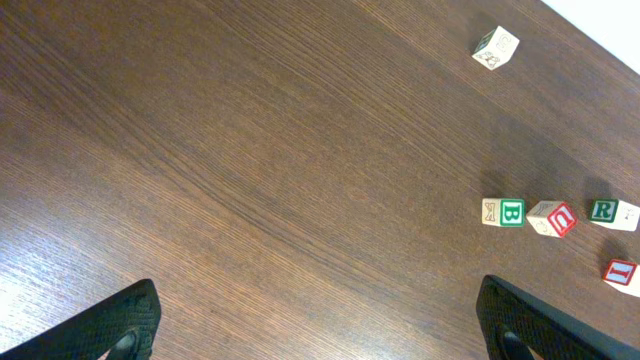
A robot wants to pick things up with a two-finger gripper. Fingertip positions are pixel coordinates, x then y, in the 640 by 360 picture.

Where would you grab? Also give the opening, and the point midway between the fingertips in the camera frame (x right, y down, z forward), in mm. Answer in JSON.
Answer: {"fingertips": [[475, 184], [515, 241]], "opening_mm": 83, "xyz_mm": [202, 37, 373]}

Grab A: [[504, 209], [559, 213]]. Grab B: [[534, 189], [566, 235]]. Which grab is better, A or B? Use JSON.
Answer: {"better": "B", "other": "blocked"}

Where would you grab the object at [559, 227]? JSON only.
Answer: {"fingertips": [[537, 195], [550, 239]]}

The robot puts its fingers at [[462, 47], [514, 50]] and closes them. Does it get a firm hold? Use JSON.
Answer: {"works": true}

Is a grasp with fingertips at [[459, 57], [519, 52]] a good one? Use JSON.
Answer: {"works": true}

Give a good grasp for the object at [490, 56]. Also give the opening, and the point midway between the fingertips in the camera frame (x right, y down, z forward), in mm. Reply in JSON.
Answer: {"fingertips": [[471, 39], [507, 64]], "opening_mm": 54, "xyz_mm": [198, -151, 378]}

